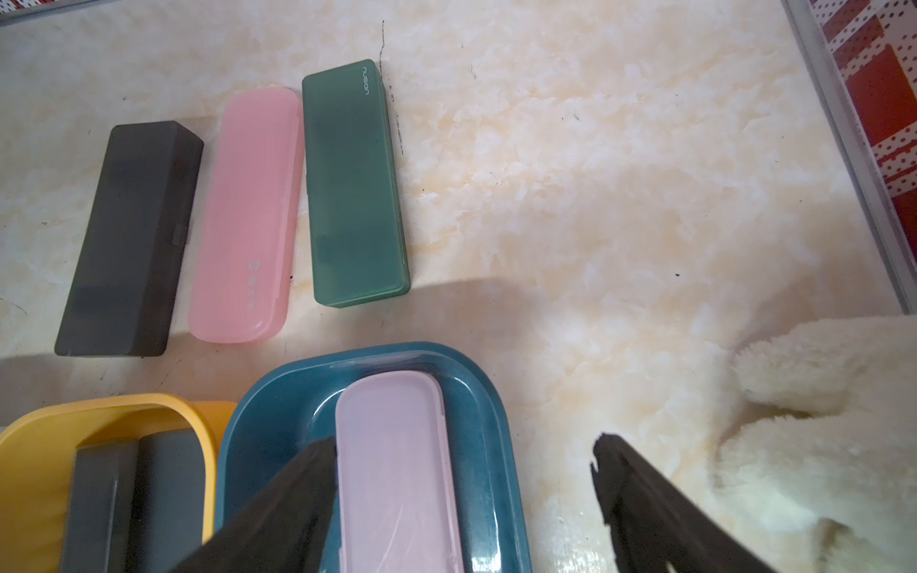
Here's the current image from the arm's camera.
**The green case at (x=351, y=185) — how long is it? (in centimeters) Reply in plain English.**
The physical length of the green case at (x=351, y=185) comes to roughly 20.5 cm.

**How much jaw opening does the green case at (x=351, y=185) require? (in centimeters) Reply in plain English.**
Measured across, the green case at (x=351, y=185) comes to 7.7 cm.

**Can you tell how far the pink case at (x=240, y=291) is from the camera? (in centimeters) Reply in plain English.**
Seen from the camera, the pink case at (x=240, y=291) lies at a depth of 26.5 cm.

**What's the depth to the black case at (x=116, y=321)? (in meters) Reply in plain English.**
Measured from the camera, the black case at (x=116, y=321) is 0.261 m away.

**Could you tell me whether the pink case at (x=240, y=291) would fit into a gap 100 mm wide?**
yes

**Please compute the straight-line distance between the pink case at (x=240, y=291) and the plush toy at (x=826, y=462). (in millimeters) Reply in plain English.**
The real-world distance between the pink case at (x=240, y=291) and the plush toy at (x=826, y=462) is approximately 378 mm.

